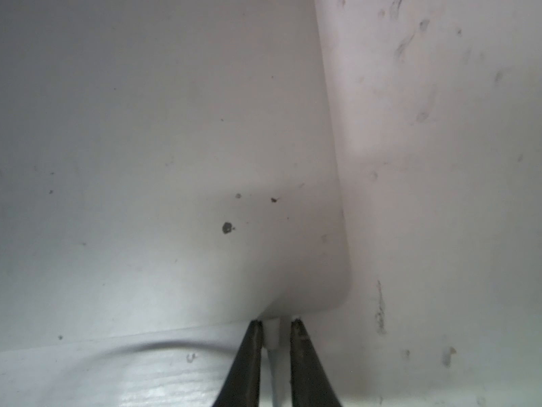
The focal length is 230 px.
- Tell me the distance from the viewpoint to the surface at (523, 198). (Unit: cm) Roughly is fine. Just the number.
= 10
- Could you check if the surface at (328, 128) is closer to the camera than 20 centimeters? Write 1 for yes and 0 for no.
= 1
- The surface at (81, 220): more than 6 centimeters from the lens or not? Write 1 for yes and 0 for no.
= 1
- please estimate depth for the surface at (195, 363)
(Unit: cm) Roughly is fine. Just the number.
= 10
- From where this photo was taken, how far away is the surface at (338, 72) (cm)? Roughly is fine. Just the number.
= 11
